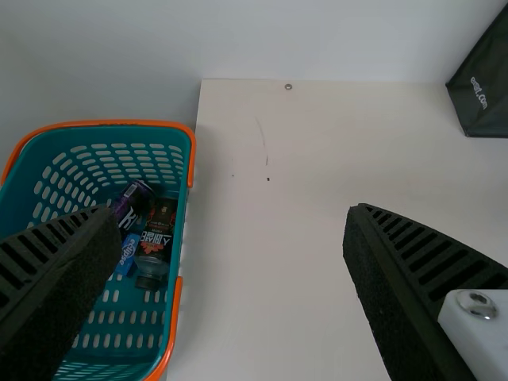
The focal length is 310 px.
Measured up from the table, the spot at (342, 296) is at 0.000 meters.
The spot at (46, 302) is 0.366 meters above the table.
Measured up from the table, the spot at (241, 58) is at 0.049 meters.
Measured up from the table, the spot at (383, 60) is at 0.050 meters.
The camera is 0.443 meters above the table.
